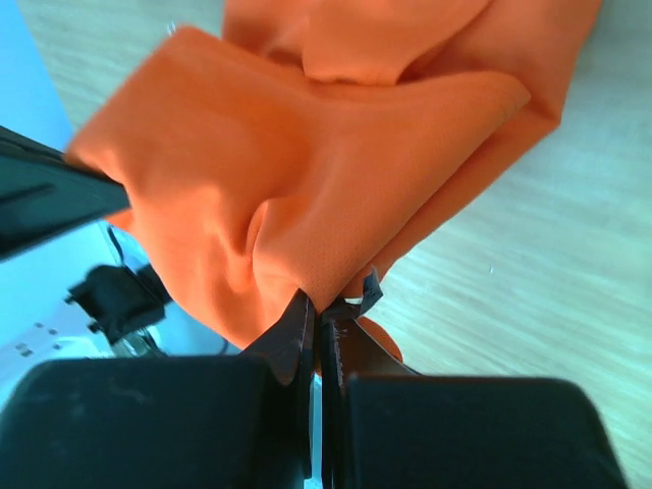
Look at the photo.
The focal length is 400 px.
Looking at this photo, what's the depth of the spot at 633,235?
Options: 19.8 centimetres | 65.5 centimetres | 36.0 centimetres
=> 19.8 centimetres
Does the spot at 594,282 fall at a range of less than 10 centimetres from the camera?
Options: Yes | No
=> No
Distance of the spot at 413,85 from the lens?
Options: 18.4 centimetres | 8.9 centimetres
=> 18.4 centimetres
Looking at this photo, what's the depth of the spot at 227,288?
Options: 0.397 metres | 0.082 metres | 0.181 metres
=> 0.181 metres
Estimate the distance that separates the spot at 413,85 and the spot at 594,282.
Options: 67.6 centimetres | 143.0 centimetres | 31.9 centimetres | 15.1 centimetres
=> 15.1 centimetres
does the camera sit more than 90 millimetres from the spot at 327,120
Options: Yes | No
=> Yes
